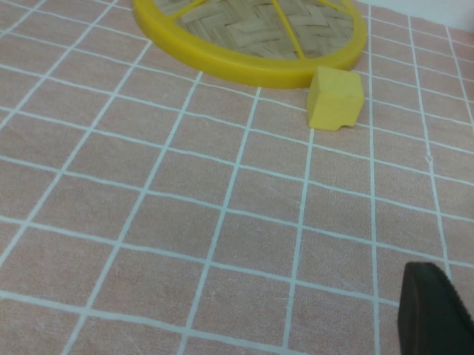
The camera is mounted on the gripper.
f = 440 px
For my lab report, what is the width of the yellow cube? 42 mm.
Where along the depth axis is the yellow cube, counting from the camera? 324 mm.
